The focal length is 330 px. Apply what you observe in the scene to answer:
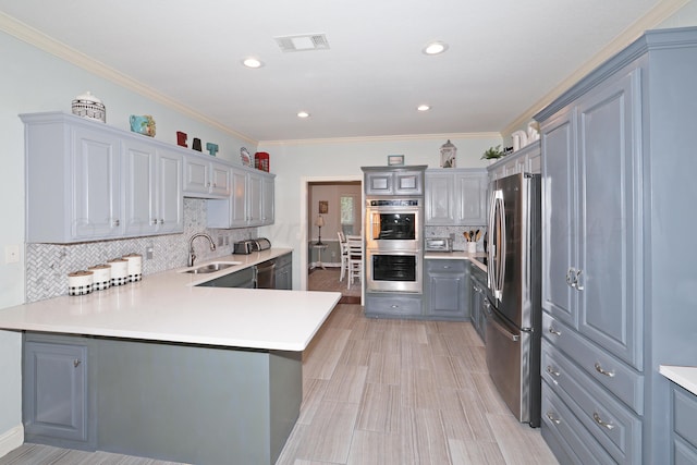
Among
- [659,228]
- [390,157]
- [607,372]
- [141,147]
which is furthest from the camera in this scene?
[390,157]

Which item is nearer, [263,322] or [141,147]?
[263,322]

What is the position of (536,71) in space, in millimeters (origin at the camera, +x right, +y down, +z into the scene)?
(1607, -1379, 2816)

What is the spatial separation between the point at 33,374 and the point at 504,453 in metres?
2.99

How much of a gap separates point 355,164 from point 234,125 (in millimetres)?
1885

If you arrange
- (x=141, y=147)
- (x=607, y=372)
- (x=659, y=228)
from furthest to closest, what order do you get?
(x=141, y=147) → (x=607, y=372) → (x=659, y=228)

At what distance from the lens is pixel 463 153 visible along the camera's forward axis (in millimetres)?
5078

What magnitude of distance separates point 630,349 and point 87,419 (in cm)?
288

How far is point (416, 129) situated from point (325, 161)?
1.56 m

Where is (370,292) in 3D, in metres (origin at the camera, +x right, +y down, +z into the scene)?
(0.33, 0.88, 4.83)

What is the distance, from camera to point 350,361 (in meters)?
3.41

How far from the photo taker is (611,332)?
147 centimetres

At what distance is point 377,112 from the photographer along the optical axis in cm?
394

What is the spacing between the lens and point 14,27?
6.77 ft

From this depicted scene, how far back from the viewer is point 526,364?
7.66ft

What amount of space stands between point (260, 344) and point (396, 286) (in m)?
3.45

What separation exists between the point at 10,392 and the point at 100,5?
7.97 ft

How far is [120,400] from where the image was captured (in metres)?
1.95

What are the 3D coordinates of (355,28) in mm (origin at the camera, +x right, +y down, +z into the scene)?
(47, -1348, 2180)

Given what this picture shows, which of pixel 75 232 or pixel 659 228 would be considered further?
pixel 75 232

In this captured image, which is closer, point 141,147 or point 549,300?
point 549,300

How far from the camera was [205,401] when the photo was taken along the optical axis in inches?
73.2

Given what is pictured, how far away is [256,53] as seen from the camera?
251 cm
